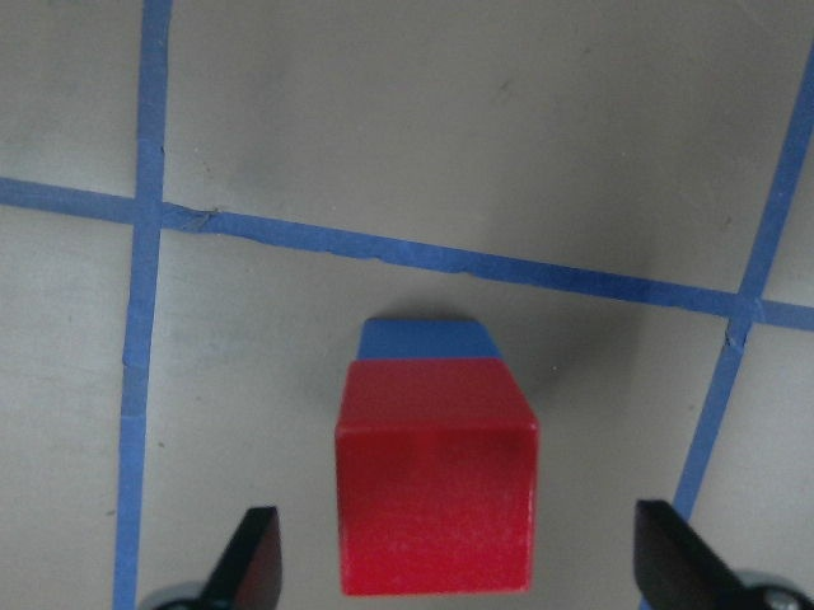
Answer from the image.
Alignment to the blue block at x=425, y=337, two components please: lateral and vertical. left 0.7 centimetres, then up 4.2 centimetres
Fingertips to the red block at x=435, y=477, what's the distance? 2.4 centimetres
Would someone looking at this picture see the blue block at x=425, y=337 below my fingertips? no
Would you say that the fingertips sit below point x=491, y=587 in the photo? no
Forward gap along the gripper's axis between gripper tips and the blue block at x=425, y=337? 5.9 centimetres
